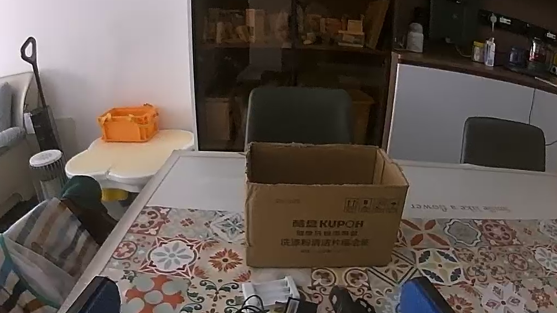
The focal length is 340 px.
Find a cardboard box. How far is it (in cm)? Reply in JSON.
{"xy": [329, 204], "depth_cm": 45.8}
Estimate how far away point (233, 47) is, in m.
1.387
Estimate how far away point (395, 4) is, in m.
1.177
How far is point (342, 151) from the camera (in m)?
0.576
